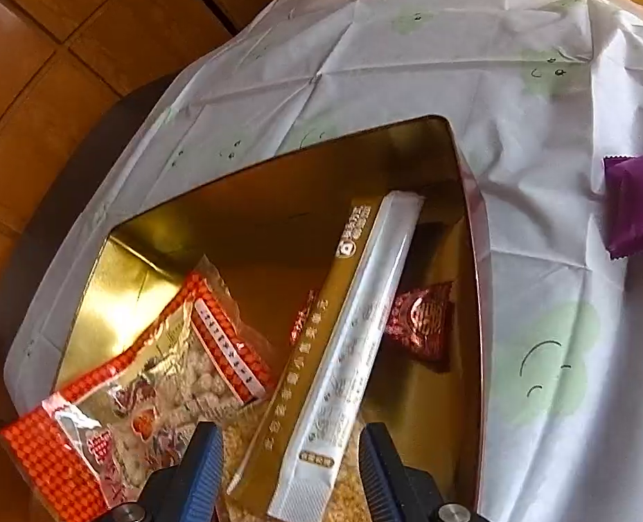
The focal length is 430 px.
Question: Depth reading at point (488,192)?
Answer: 23 cm.

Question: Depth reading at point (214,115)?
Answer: 45 cm.

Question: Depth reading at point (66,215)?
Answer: 57 cm.

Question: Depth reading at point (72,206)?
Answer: 57 cm.

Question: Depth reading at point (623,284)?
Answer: 17 cm.

